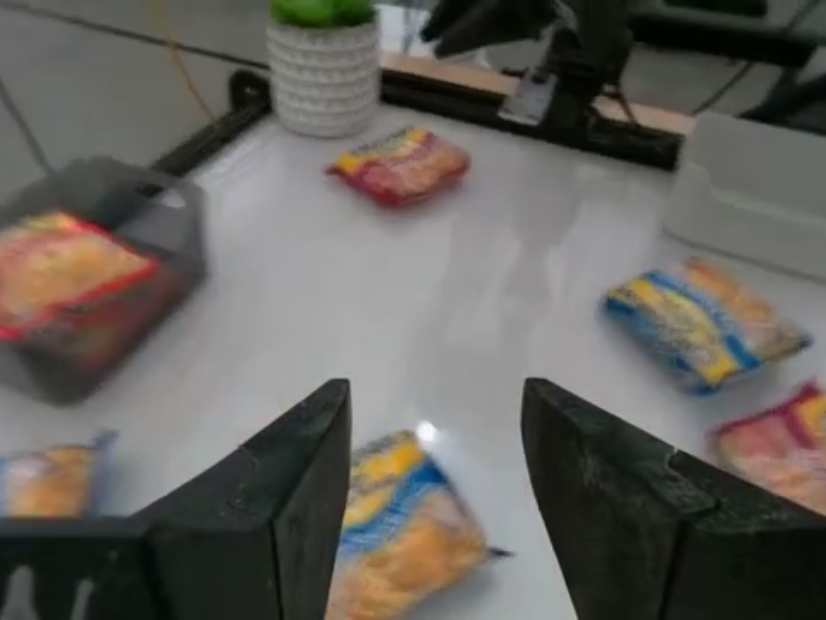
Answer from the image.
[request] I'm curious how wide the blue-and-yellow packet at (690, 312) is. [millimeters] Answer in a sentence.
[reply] Width-wise, the blue-and-yellow packet at (690, 312) comes in at 115 mm.
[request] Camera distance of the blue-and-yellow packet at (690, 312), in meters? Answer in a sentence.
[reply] Measured from the camera, the blue-and-yellow packet at (690, 312) is 0.45 m away.
